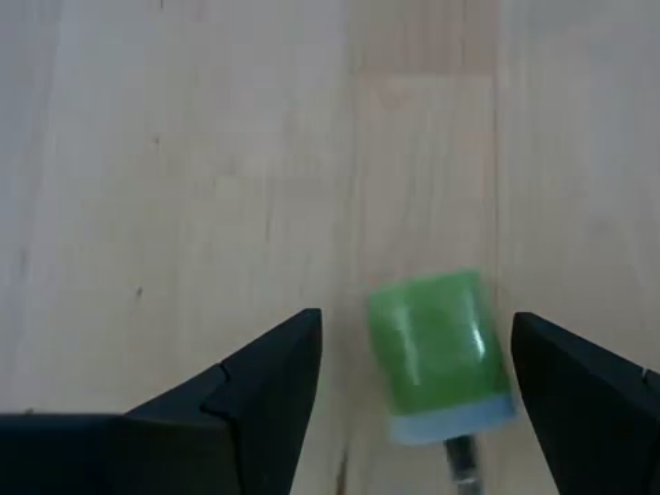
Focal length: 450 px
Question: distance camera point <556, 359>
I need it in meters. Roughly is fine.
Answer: Approximately 0.08 m.

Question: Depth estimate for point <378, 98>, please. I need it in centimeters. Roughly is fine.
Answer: About 13 cm.

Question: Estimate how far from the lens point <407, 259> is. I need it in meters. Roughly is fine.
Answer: Maybe 0.13 m.

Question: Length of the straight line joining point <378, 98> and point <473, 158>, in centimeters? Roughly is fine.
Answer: Approximately 3 cm.

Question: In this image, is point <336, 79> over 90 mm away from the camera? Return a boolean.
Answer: True

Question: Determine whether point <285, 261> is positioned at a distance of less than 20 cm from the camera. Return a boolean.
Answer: True

